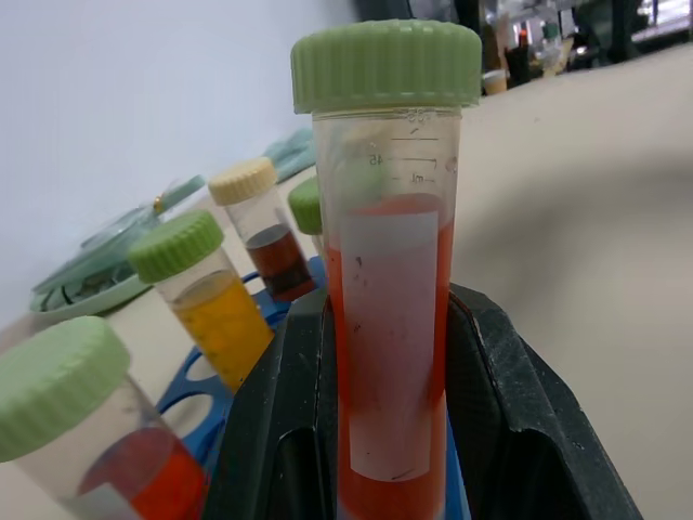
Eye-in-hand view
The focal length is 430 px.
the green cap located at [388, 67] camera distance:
7 centimeters.
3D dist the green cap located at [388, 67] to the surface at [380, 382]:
6 centimeters.
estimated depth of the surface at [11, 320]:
52 centimeters.
